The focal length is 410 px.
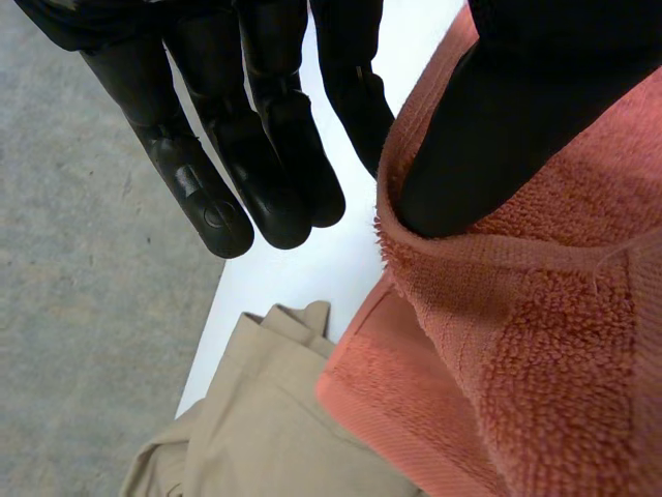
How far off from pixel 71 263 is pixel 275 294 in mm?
232

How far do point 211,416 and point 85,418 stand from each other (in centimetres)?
25.6

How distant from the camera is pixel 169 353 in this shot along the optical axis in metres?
0.49

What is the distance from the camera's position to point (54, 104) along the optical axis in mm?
401

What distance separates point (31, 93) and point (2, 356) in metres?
0.26

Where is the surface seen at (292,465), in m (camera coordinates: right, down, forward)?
(-0.022, 0.120, 0.228)

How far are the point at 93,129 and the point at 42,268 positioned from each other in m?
0.15

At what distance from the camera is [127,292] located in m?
0.46

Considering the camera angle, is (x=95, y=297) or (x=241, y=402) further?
(x=95, y=297)

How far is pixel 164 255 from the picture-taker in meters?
0.47

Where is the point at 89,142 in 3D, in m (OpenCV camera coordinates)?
(-0.254, -0.115, 0.421)

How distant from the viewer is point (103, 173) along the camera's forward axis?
1.415 feet

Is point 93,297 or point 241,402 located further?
point 93,297

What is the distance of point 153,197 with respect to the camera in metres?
0.46

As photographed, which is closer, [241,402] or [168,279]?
[241,402]

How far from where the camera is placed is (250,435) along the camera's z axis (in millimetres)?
260

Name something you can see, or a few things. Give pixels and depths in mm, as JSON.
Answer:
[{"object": "beige garment", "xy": [260, 434], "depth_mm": 255}]

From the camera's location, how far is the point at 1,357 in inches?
15.96
